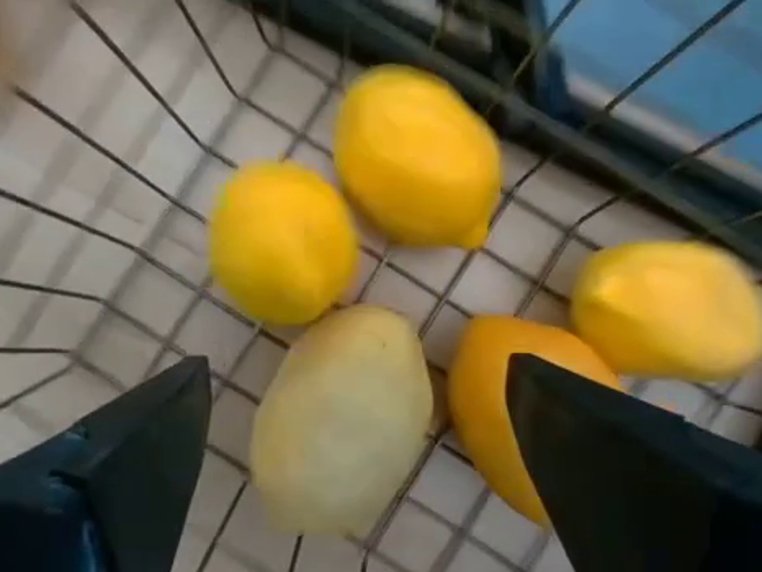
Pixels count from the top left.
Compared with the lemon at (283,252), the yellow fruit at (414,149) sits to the right in the photo.
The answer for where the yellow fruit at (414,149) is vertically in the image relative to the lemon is up.
